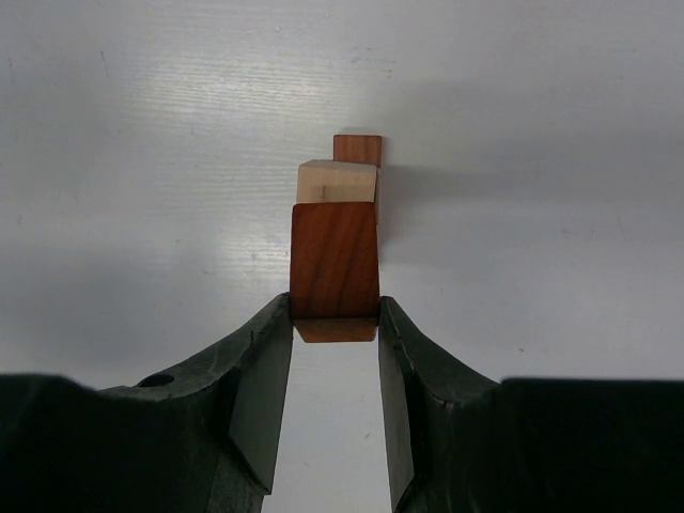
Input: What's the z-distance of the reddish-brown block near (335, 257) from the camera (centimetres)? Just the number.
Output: 14.3
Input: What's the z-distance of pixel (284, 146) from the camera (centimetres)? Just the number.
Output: 27.5
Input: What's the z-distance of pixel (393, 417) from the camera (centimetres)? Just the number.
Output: 9.4
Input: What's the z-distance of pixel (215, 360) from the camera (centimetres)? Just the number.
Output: 8.8
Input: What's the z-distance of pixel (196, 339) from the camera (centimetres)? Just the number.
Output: 32.0
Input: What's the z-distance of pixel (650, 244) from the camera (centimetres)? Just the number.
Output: 27.5
